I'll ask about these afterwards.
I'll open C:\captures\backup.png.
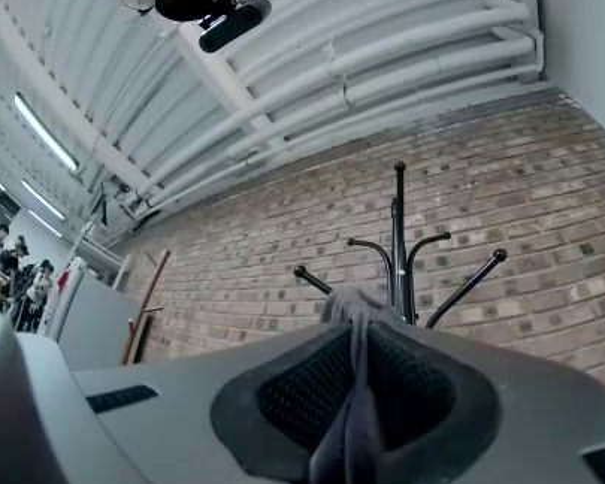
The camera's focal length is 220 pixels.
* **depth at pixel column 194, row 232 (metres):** 1.784
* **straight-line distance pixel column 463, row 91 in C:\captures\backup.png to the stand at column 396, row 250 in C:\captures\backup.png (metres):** 1.155
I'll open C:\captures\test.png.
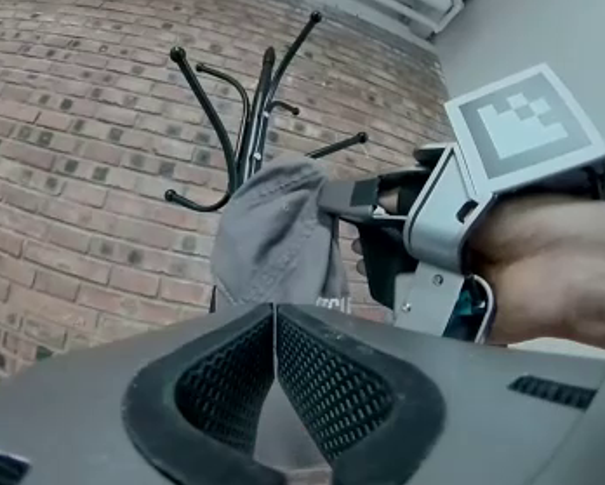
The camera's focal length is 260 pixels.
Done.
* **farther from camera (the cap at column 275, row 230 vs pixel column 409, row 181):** cap at column 275, row 230
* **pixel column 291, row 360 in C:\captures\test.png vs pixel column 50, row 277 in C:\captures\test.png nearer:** pixel column 291, row 360 in C:\captures\test.png
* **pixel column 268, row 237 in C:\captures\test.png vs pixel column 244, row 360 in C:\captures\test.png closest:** pixel column 244, row 360 in C:\captures\test.png
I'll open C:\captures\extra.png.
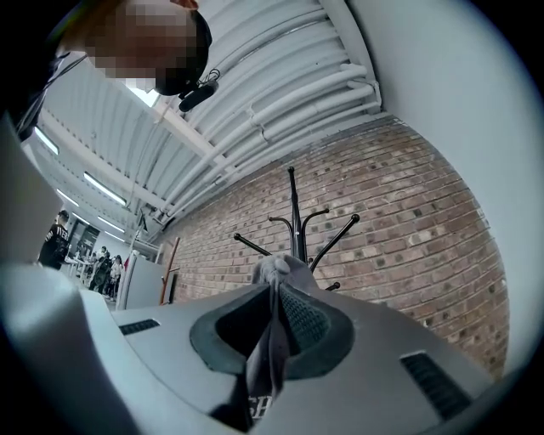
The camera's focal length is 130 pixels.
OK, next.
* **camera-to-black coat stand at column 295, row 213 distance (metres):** 0.438
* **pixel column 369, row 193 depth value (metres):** 0.592
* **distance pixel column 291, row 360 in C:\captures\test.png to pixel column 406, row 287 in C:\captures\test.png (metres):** 0.084
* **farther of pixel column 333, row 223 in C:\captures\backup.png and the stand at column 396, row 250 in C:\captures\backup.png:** pixel column 333, row 223 in C:\captures\backup.png
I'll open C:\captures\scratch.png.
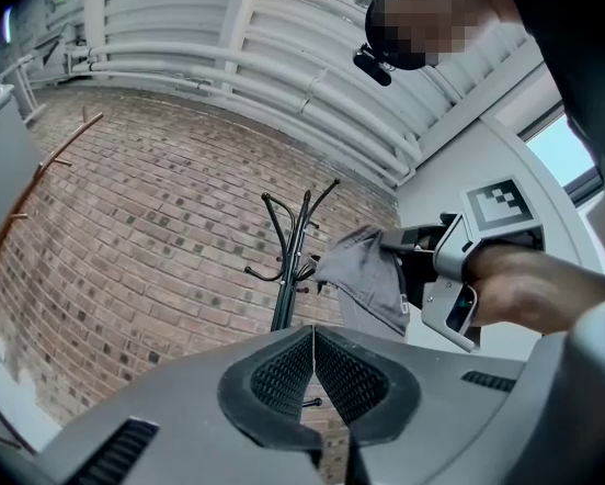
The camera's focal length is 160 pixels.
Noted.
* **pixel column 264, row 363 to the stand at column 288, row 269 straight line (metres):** 0.405
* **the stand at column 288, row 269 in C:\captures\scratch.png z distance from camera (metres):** 0.468
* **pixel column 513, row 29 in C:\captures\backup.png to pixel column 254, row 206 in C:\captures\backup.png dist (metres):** 1.809
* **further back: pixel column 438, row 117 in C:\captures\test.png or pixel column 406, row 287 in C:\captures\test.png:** pixel column 438, row 117 in C:\captures\test.png
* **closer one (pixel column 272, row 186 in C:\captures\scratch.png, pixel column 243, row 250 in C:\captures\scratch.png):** pixel column 243, row 250 in C:\captures\scratch.png
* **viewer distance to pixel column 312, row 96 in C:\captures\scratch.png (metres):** 0.982
